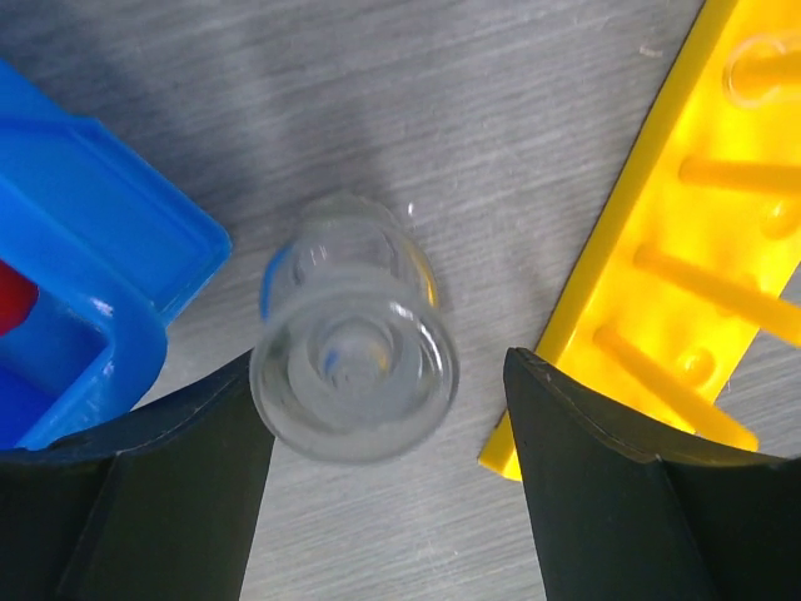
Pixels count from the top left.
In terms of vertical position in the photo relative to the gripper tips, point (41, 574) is further down.
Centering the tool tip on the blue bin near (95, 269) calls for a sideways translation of 6.1 centimetres left.
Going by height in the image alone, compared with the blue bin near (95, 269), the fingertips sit lower.
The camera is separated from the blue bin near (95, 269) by 10.0 centimetres.
